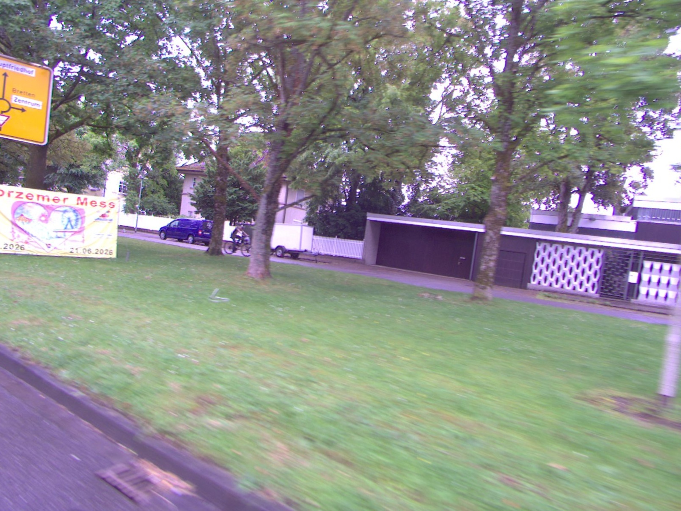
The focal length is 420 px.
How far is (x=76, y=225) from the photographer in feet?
40.9

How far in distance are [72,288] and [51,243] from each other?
18.4ft

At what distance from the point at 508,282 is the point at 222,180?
16881mm

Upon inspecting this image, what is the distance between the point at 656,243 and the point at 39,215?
26.0 meters

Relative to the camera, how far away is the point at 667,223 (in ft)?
84.0

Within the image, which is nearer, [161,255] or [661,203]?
[161,255]

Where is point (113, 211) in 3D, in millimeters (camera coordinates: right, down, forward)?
(-6890, -1269, 12964)

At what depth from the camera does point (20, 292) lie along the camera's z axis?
23.2 ft

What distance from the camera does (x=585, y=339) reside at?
8018 millimetres

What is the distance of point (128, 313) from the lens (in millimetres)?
6432

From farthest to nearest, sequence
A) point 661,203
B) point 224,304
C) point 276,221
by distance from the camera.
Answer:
point 661,203 > point 276,221 > point 224,304

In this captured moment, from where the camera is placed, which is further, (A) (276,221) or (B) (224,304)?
(A) (276,221)

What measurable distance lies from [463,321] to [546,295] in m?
14.1

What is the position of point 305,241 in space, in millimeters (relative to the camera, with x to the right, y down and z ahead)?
(-2159, -838, 26176)

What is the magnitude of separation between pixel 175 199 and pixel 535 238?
42.8m

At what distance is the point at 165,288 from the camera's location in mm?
8685

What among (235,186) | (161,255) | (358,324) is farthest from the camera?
(235,186)

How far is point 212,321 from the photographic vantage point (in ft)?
20.9

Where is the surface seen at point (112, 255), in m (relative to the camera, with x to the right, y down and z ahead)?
(-7.01, -0.01, 13.05)

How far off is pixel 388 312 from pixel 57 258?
9.54m

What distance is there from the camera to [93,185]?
49.2 metres

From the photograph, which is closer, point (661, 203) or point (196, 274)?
point (196, 274)

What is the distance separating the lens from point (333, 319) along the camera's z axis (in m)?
7.49
